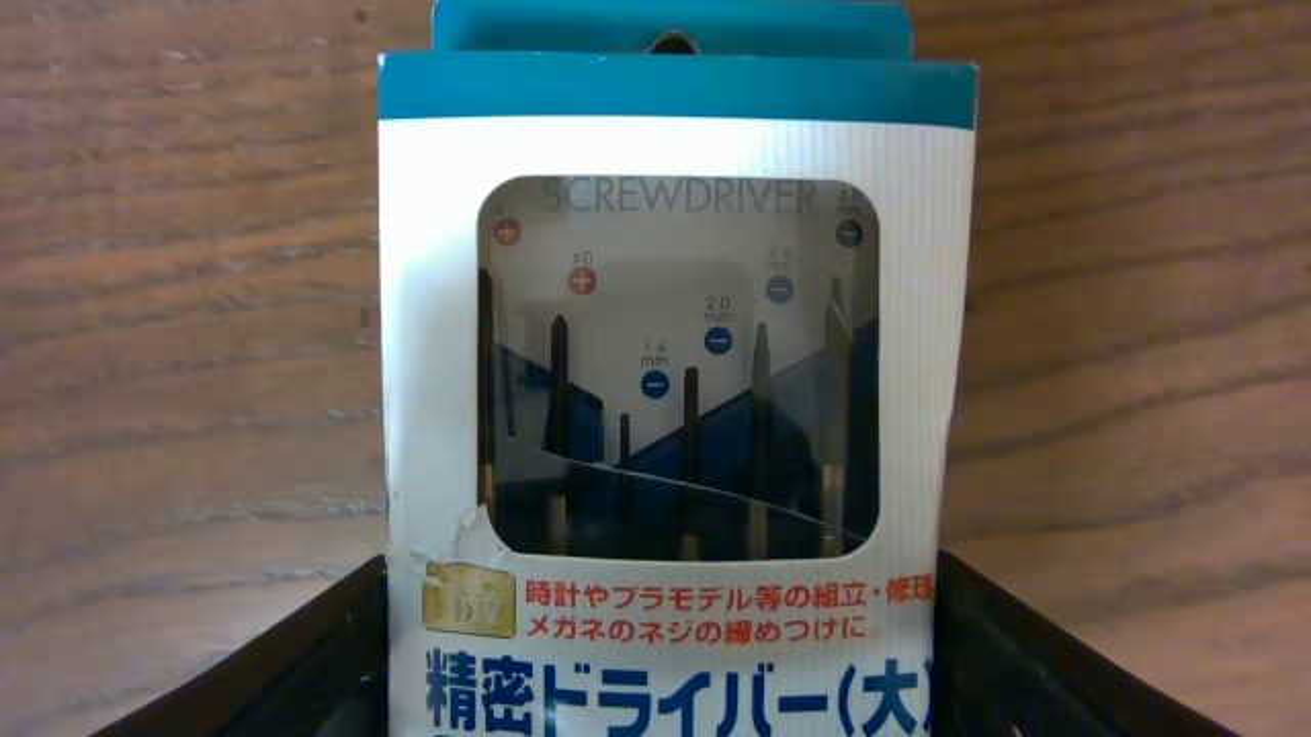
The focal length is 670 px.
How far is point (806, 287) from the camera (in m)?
0.083
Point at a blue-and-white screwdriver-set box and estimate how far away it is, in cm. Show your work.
Pixel: (644, 416)
Edge pixels: (384, 368), (955, 368)
Span in pixels = 955 − 384 = 571 px
True span ≈ 7.0 cm
Distance from the camera = focal length × true span ÷ span in pixels = 670 × 7.0 ÷ 571 = 8.2 cm
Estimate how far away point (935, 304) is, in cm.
8.0
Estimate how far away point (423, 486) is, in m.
0.082
